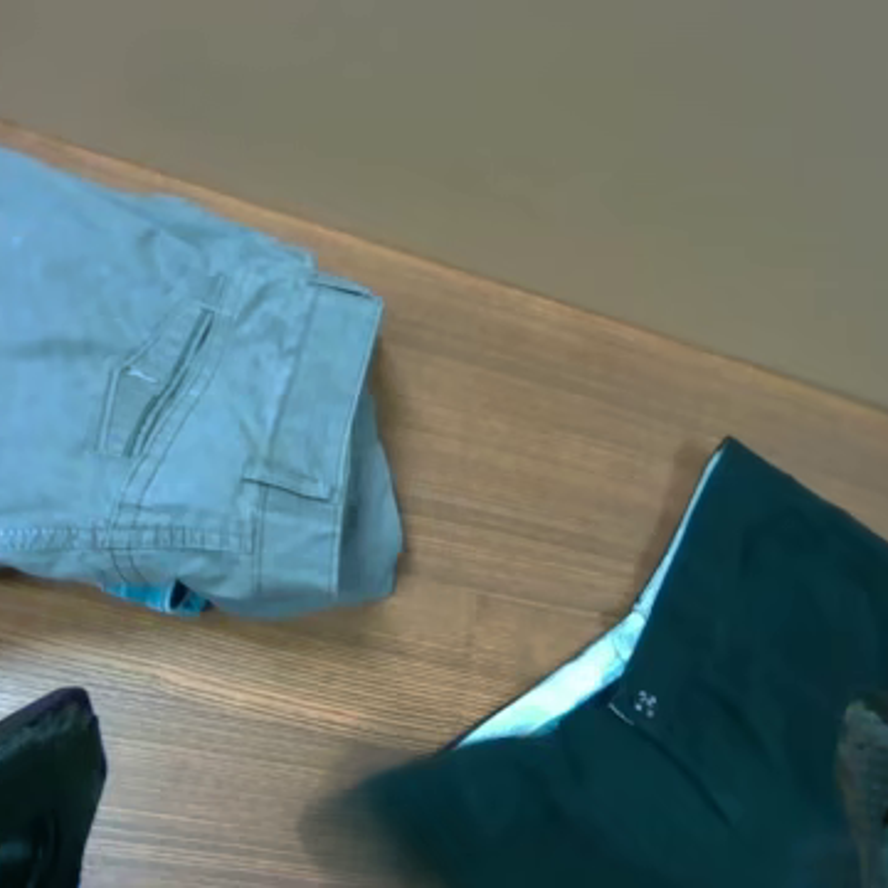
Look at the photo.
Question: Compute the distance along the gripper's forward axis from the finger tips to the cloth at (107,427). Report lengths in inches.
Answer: 11.0 in

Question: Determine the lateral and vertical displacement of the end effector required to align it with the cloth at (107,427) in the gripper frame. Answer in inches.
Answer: 7.0 in left / 3.5 in down

